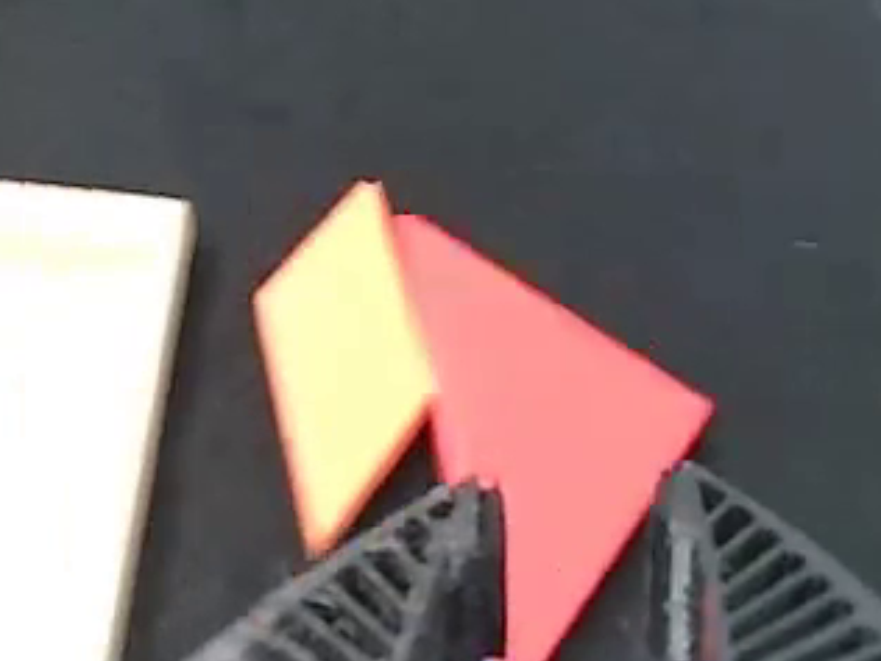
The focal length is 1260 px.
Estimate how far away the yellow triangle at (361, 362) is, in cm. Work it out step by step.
Actual size ≈ 2.7 cm
Opposite edges: (268, 383), (421, 350)
Size in the image = sqrt((421 - 268)^2 + (383 - 350)^2) = 157 px
Distance = focal length * actual size / size in the image = 1260 * 2.7 / 157 = 21.7 cm
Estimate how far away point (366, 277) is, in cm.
23.1
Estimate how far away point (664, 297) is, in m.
0.240
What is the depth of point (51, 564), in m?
0.193
